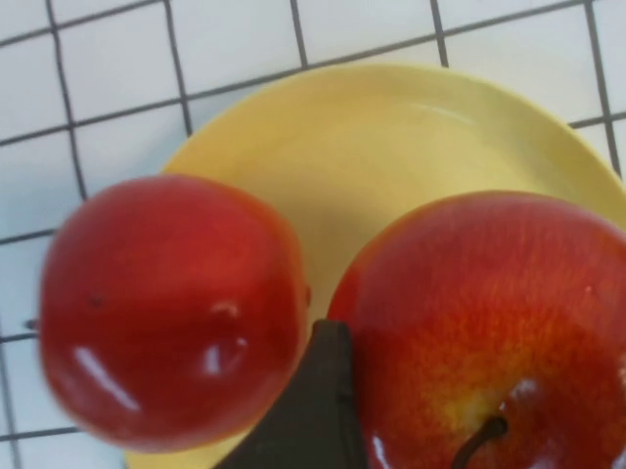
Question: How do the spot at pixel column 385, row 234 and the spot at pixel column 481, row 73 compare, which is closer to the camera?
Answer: the spot at pixel column 385, row 234

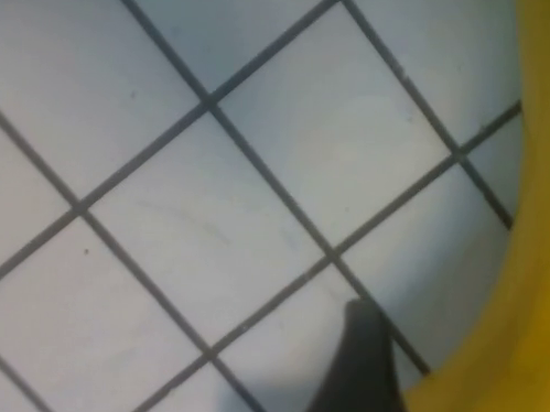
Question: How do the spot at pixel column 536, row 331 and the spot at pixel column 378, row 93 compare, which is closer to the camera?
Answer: the spot at pixel column 536, row 331

